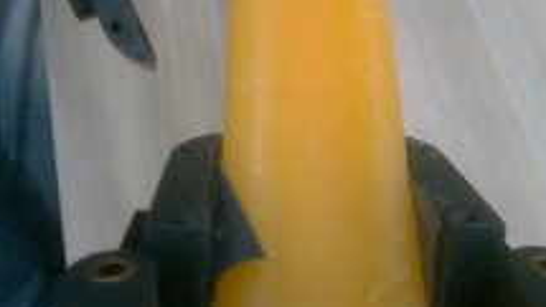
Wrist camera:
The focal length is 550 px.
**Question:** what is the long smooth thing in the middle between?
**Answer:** it's between the two dark jaws of the gripper.

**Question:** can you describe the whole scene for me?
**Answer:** a long yellow-orange object with a smooth, slightly shiny surface runs up the middle of the view, with dark gripper parts on both sides of it. behind it is a light surface with a wood grain, and there's some blue fabric that looks like denim along the left edge. a dark pointed piece also pokes in near the top left.

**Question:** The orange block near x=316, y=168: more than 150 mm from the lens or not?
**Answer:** No.

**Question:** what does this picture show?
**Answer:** it shows a long, smooth yellow-orange object between the dark jaws of a gripper, above a pale wood-grain surface.

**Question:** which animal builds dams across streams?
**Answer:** beavers build dams across streams.

